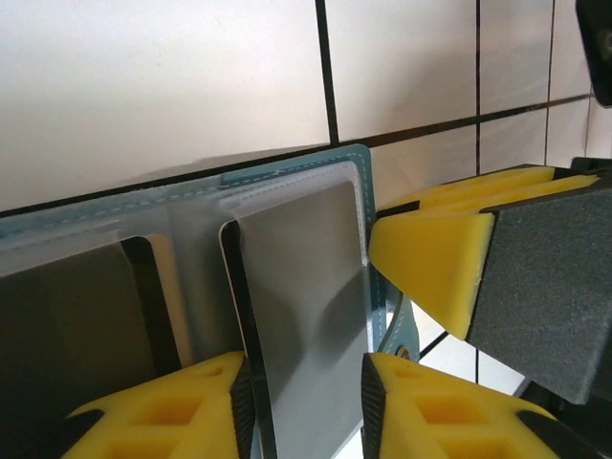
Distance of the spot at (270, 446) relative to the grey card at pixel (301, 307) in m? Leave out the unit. 0.040
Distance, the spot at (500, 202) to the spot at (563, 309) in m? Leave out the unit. 0.032
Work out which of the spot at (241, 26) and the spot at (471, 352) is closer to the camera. spot at (241, 26)
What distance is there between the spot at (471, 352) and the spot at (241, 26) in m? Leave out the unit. 0.203
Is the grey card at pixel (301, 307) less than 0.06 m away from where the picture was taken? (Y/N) N
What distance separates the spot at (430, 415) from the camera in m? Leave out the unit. 0.069
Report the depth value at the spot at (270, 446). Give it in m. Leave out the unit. 0.107
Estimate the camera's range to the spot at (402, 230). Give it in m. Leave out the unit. 0.113
